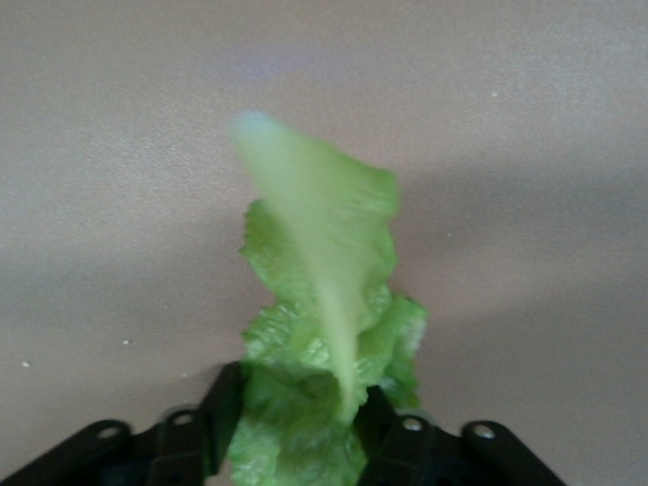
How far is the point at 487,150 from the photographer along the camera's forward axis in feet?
0.449

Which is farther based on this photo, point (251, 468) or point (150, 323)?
point (150, 323)

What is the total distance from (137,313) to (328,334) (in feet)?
0.267

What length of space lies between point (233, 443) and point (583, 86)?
0.171 meters

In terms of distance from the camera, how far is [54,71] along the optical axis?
138 mm

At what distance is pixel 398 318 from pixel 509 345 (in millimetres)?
49

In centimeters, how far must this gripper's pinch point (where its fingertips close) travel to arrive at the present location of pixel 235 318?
4.2

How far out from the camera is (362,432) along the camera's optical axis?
119 mm

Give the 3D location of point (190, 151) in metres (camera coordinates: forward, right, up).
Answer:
(0.140, -0.049, 0.034)

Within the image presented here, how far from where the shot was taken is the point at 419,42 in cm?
13.2

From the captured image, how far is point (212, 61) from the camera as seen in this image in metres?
0.135

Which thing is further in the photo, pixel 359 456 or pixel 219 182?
pixel 219 182

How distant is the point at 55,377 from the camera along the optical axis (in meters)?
0.157

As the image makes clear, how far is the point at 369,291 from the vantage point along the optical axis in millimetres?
120

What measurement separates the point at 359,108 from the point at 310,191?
0.119 feet

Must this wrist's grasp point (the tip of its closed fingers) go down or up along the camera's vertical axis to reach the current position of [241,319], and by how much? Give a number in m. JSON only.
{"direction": "up", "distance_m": 0.031}

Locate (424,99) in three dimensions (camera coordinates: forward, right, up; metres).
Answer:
(0.135, 0.034, 0.050)

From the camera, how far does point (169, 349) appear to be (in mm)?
153

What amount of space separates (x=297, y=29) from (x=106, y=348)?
0.458ft

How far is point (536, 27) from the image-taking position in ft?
0.427

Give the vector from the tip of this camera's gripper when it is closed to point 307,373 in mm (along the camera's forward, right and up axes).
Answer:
(-38, 5, 18)

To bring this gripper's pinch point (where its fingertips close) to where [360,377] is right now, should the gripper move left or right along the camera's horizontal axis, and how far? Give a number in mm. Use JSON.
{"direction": "right", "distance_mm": 21}

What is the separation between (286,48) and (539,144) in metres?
0.094

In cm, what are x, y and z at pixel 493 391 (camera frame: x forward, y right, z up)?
(15.0, 6.4, -5.7)
